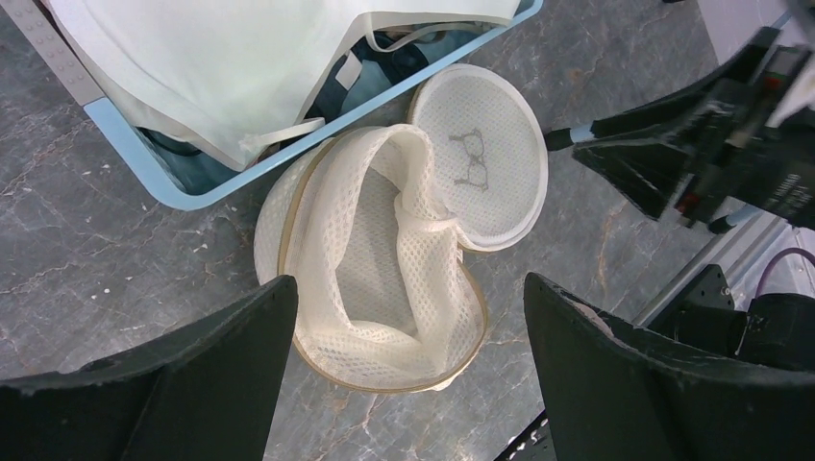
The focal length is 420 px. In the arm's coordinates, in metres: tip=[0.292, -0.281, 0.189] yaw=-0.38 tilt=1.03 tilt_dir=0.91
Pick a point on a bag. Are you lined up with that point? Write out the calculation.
Bag: at (210, 67)
Spot straight below the gripper: (313, 276)
Gap right in the image ≈ -0.071 m
Gap up in the image ≈ 0.112 m
Image right, in the arm's axes = (cos(yaw), sin(yaw)) = (cos(-0.38), sin(-0.38)) = (0.929, -0.371)
Image up, in the arm's axes = (-sin(yaw), cos(yaw)) = (0.371, 0.929)
Move = gap right × image right + gap up × image up = -0.071 × (0.929, -0.371) + 0.112 × (0.371, 0.929) = (-0.024, 0.130) m
New position = tip + move = (0.292, -0.281) + (-0.024, 0.130) = (0.268, -0.151) m
Length of the move = √((-0.024)² + 0.130²) = 0.132 m
Lined up (within 0.02 m)? 0.132 ≥ 0.02, so no
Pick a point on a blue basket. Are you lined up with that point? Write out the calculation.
Blue basket: at (151, 165)
Spot straight below the gripper: (313, 276)
Gap right in the image ≈ -0.094 m
Gap up in the image ≈ 0.055 m
Image right, in the arm's axes = (cos(yaw), sin(yaw)) = (cos(-0.38), sin(-0.38)) = (0.929, -0.371)
Image up, in the arm's axes = (-sin(yaw), cos(yaw)) = (0.371, 0.929)
Move = gap right × image right + gap up × image up = -0.094 × (0.929, -0.371) + 0.055 × (0.371, 0.929) = (-0.067, 0.086) m
New position = tip + move = (0.292, -0.281) + (-0.067, 0.086) = (0.225, -0.195) m
Length of the move = √((-0.067)² + 0.086²) = 0.109 m
Lined up (within 0.02 m)? 0.109 ≥ 0.02, so no
